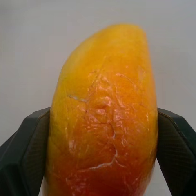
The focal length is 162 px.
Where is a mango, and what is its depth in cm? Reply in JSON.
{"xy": [103, 118], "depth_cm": 6.4}
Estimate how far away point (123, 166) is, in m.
0.061
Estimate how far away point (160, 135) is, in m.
0.075
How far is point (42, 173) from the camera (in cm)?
6.8
